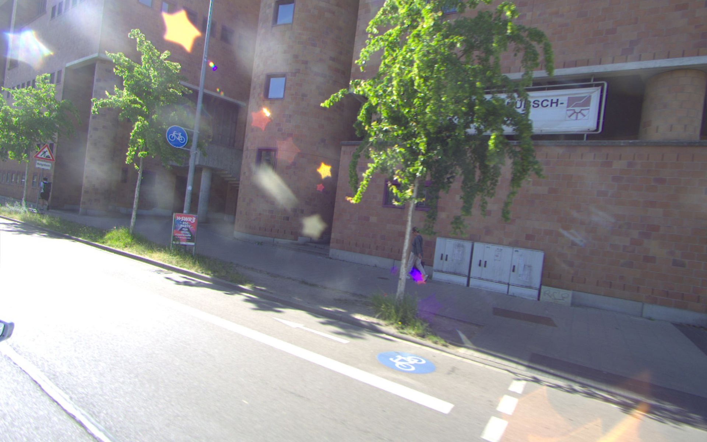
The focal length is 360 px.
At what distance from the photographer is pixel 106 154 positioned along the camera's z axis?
67.1ft

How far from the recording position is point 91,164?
2015 cm

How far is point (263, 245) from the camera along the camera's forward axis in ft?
53.8

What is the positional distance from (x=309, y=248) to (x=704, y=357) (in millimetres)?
12746

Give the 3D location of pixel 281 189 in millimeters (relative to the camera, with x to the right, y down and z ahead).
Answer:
(-3307, -1778, 16368)

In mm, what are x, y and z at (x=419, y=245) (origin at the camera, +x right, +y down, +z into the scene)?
(1994, 434, 11300)

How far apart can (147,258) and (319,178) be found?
27.4ft

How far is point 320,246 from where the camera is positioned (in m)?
16.1

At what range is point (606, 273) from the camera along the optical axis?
1000cm

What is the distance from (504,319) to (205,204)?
66.0ft

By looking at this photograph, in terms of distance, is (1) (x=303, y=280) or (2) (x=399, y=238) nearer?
(1) (x=303, y=280)

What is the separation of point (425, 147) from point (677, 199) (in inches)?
315

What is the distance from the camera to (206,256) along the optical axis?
1158cm

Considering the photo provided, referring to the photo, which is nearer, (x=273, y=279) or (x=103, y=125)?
(x=273, y=279)

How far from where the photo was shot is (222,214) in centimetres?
2859

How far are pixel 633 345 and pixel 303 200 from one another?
41.7 ft

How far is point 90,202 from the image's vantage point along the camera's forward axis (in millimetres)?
20196

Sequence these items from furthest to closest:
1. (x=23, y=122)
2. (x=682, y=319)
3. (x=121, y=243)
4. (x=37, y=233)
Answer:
(x=23, y=122) → (x=37, y=233) → (x=121, y=243) → (x=682, y=319)

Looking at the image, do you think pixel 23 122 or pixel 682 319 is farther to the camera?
pixel 23 122

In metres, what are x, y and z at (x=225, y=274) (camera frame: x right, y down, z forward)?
(-3.18, 1.03, 8.89)

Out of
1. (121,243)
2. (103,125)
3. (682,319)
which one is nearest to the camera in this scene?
(682,319)

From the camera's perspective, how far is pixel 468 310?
808cm

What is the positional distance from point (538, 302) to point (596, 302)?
5.07ft
